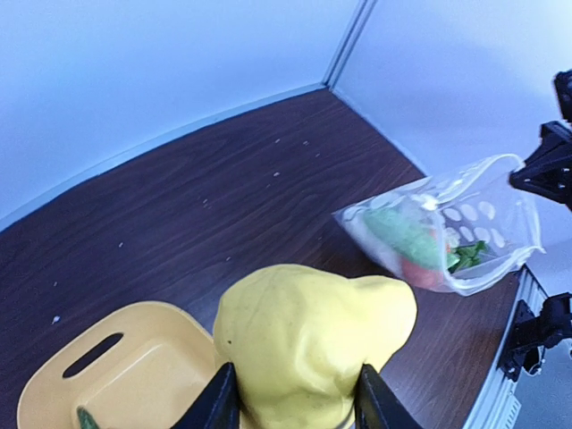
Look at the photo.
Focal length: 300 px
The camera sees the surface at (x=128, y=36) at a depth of 30.4 centimeters.
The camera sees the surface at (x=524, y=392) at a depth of 42.7 centimeters.
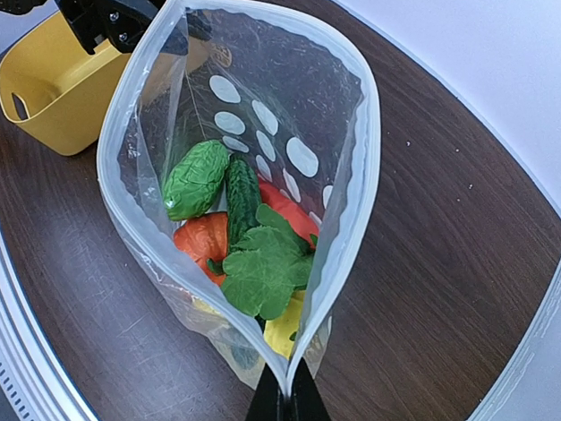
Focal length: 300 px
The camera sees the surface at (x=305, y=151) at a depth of 18.7 centimeters.
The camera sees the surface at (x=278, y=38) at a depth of 13.0 centimeters.
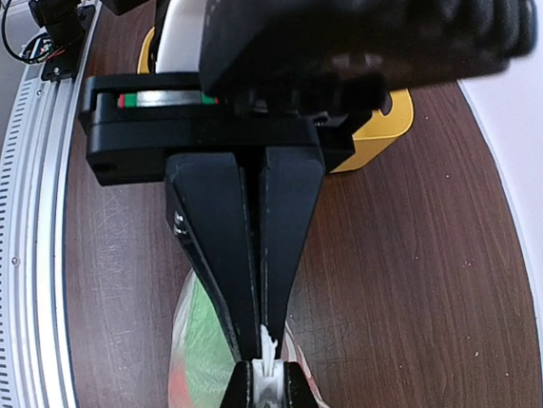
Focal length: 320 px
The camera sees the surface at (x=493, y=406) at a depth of 34.4 centimeters.
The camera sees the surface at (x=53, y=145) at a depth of 39.3 centimeters.
